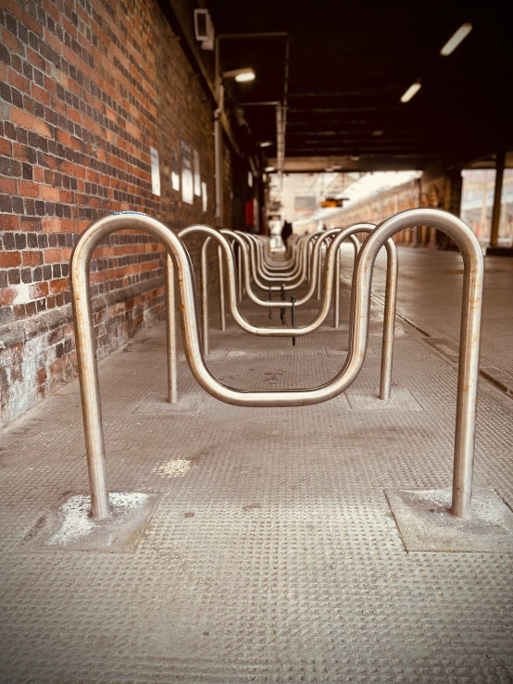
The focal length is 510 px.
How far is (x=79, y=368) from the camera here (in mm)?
1510

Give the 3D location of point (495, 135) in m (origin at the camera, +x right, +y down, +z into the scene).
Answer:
(9.22, -7.95, 19.81)

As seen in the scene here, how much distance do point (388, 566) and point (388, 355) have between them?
1408 mm

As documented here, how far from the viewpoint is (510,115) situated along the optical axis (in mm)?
16047

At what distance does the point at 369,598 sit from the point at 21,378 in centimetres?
187

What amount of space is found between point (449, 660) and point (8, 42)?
9.14 feet

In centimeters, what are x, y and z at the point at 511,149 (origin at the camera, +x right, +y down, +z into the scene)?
(1001, -756, 2019)

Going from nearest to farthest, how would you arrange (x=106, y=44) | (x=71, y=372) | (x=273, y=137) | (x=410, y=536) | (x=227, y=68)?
(x=410, y=536), (x=71, y=372), (x=106, y=44), (x=227, y=68), (x=273, y=137)

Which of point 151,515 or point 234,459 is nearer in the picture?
point 151,515

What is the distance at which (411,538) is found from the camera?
149 centimetres

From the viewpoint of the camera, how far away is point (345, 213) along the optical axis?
65.4 metres

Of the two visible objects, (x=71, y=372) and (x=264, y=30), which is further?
(x=264, y=30)

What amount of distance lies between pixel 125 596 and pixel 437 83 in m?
14.3

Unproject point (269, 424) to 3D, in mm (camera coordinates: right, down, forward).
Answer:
(63, 387, 2418)

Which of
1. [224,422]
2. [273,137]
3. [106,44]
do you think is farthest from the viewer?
[273,137]

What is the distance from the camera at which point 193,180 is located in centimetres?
761

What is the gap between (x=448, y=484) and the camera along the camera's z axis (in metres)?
1.81

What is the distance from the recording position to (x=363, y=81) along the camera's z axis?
1255cm

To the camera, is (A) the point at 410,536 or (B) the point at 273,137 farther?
(B) the point at 273,137

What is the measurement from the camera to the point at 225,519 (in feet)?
5.28

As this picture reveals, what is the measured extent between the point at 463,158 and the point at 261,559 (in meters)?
26.5

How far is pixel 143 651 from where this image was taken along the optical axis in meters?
1.11

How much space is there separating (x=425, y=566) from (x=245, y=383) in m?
1.79
